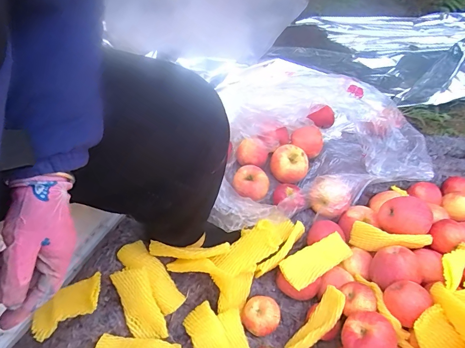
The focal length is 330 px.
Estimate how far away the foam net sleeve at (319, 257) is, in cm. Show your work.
Edge pixels: (285, 279), (343, 239)
Real size ≈ 14.3 cm
Size in pixels = √((343 - 285)² + (279 - 239)²) = 70 px
Distance = focal length × real size / size in pixels = 330 × 14.3 / 70 = 67.4 cm
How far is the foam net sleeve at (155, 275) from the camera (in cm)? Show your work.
Edge pixels: (126, 244), (178, 308)
Real size ≈ 15.8 cm
Size in pixels = √((178 - 126)² + (308 - 244)²) = 82 px
Distance = focal length × real size / size in pixels = 330 × 15.8 / 82 = 63.6 cm
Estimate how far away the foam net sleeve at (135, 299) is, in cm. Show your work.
Edge pixels: (127, 268), (152, 338)
Real size ≈ 13.7 cm
Size in pixels = √((152 - 127)² + (338 - 268)²) = 74 px
Distance = focal length × real size / size in pixels = 330 × 13.7 / 74 = 61.1 cm
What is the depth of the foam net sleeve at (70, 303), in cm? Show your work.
Edge pixels: (30, 327), (100, 287)
Real size ≈ 14.5 cm
Size in pixels = √((100 - 30)² + (327 - 287)²) = 81 px
Distance = focal length × real size / size in pixels = 330 × 14.5 / 81 = 59.1 cm
